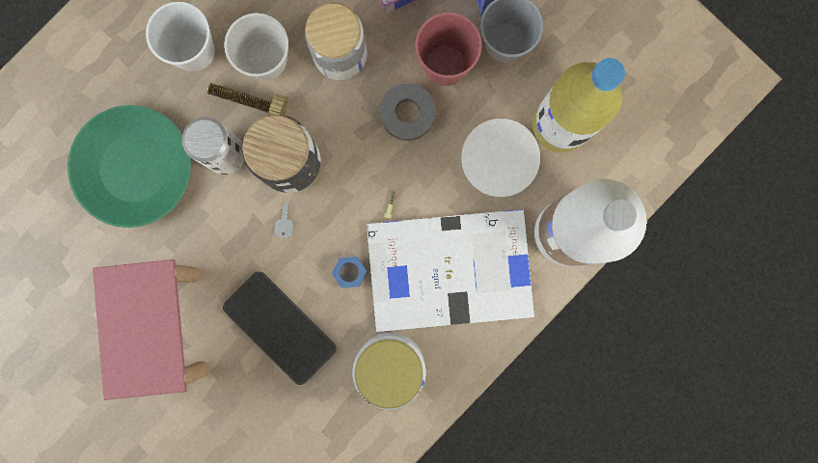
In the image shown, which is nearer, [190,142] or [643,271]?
[190,142]

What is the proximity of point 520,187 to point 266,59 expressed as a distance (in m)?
0.37

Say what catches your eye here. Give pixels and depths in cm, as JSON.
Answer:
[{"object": "coaster", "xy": [501, 157], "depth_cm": 124.5}, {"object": "can", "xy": [213, 146], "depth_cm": 111.5}]

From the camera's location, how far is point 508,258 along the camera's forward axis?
1.23 m

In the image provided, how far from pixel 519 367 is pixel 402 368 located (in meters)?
1.01

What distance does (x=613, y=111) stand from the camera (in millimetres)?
1049

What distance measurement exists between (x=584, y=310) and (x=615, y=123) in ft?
3.01

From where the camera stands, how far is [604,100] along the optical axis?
1.02 m

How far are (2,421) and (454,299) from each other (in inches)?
23.61

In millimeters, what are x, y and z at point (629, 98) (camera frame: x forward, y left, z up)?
(1253, -288, 173)

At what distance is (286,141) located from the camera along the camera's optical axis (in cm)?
111.6

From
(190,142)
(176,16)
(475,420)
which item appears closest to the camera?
(190,142)

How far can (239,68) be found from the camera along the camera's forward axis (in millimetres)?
1179

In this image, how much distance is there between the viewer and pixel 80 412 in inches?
48.43

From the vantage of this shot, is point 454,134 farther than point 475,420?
No

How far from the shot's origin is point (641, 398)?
2.10m

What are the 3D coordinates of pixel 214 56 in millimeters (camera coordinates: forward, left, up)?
(1256, 254, 229)

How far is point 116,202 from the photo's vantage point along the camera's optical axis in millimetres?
1239
